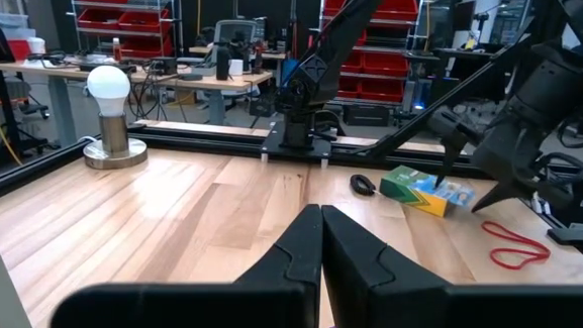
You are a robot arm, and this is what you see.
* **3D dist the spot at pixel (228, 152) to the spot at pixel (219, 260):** 30.6 cm
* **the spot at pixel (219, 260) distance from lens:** 33.1 cm
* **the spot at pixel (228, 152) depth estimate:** 61.0 cm
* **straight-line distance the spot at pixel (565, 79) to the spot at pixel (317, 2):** 389.8 cm
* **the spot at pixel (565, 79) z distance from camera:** 33.9 cm
